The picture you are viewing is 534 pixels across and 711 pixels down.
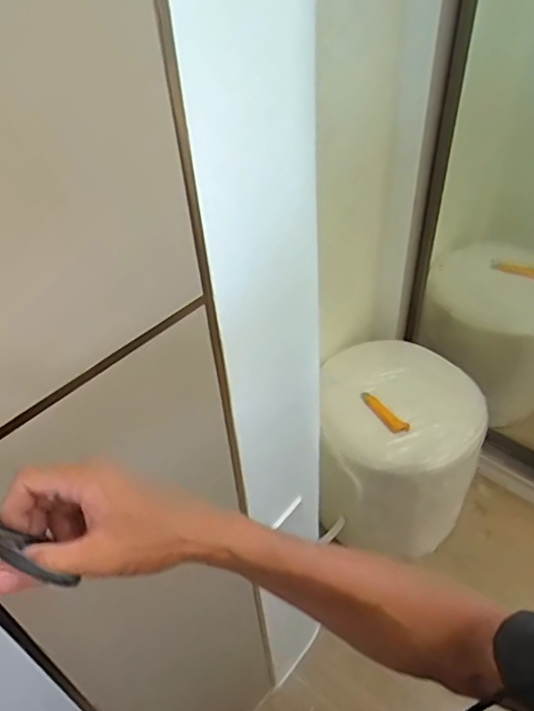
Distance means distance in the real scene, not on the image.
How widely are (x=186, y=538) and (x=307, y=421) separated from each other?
613mm

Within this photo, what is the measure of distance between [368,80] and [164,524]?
0.97 m

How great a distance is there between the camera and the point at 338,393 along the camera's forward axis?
1.42m

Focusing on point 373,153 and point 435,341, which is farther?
point 435,341

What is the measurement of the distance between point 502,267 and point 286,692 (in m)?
1.29

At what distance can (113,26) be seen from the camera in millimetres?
382

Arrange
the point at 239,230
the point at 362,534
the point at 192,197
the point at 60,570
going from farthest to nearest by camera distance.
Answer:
the point at 362,534 → the point at 239,230 → the point at 192,197 → the point at 60,570

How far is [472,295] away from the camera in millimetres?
1622

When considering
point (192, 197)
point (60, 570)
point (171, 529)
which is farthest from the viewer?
point (192, 197)

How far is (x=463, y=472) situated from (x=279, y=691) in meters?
0.66

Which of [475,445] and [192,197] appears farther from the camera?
[475,445]

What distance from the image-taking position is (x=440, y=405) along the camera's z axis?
1.38 metres

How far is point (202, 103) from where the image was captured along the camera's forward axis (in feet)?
2.21

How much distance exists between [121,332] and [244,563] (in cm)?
26.1

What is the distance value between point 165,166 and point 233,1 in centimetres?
22.9

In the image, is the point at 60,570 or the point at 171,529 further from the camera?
the point at 171,529

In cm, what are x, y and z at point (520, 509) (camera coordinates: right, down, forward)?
(75.2, 45.6, 164.9)

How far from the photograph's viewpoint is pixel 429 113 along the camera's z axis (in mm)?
1099

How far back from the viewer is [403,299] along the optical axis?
4.984 ft

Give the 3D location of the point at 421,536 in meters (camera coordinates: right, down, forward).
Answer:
(0.398, 0.465, 1.432)

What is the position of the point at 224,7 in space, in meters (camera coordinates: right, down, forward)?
(-0.043, -0.349, 0.559)

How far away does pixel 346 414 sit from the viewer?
4.489ft

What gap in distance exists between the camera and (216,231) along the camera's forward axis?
0.81 meters
